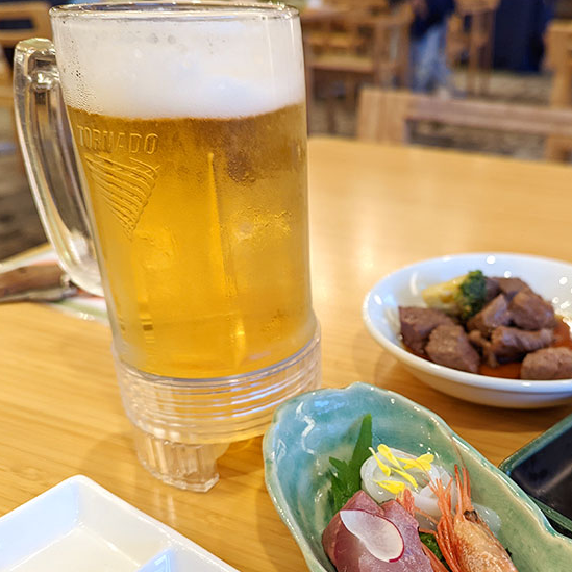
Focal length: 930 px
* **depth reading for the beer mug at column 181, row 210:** 33.5 cm
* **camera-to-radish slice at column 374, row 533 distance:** 30.0 cm
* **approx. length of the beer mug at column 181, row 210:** 18.1 cm
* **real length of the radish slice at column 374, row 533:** 2.4 cm
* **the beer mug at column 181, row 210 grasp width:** 9.7 cm
